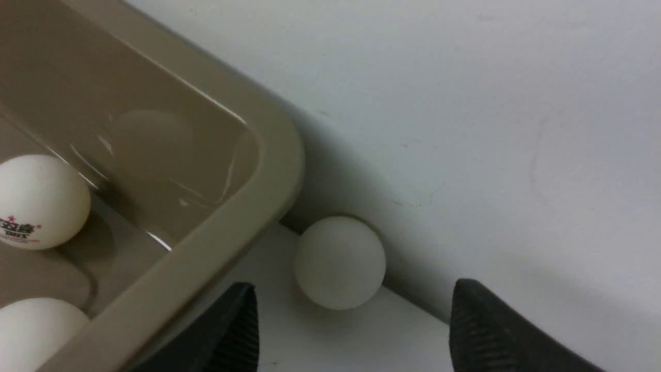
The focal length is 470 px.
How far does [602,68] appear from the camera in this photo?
119 mm

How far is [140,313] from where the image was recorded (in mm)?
108

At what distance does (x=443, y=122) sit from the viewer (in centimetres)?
15.9

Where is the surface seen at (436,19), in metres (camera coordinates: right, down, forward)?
(0.028, -0.051, 0.137)

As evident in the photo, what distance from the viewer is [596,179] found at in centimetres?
14.1

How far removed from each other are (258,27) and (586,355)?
7.40 inches

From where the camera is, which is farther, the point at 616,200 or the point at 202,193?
the point at 202,193

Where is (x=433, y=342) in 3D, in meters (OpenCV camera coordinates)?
(0.042, 0.067, 0.213)

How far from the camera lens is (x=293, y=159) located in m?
0.145

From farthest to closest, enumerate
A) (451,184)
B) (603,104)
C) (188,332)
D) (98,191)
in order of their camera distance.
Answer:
1. (98,191)
2. (451,184)
3. (603,104)
4. (188,332)

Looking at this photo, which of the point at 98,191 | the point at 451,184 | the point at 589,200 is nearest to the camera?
the point at 589,200

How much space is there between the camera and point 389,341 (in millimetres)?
210

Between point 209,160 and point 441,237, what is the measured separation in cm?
10.0

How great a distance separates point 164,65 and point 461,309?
126mm

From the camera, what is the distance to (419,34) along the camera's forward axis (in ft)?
0.470

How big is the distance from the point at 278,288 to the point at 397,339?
0.059m

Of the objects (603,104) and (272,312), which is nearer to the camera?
(603,104)

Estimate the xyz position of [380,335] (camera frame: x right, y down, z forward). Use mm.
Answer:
(18, 63, 211)

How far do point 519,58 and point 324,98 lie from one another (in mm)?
76

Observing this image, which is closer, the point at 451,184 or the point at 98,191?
the point at 451,184

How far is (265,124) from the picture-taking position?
0.155 meters

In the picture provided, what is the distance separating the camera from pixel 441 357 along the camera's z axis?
20.9 cm

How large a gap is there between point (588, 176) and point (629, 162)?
0.49 inches
